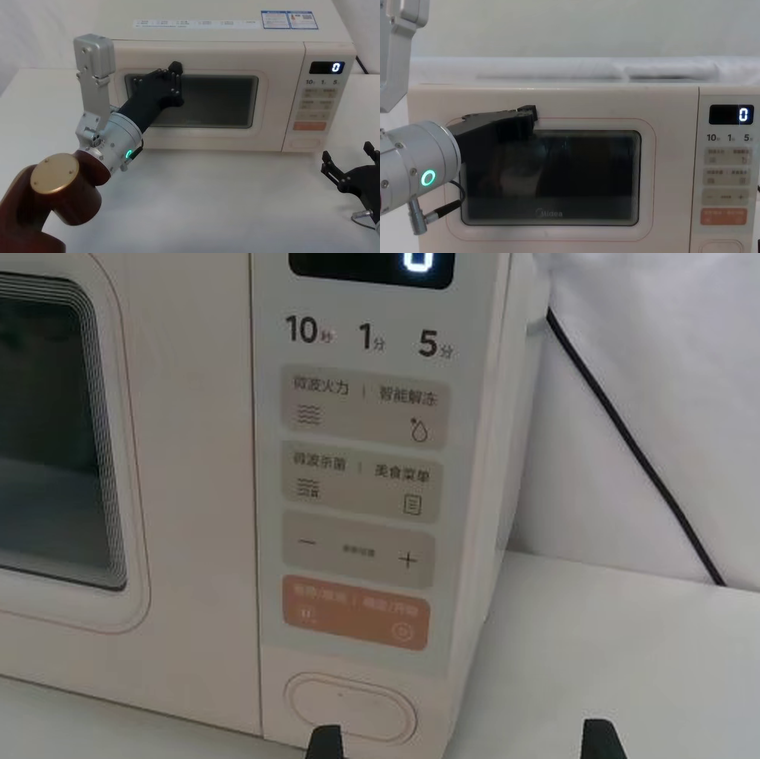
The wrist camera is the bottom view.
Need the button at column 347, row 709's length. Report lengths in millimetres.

~56 millimeters.

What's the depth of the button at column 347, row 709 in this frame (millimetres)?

~247 millimeters.

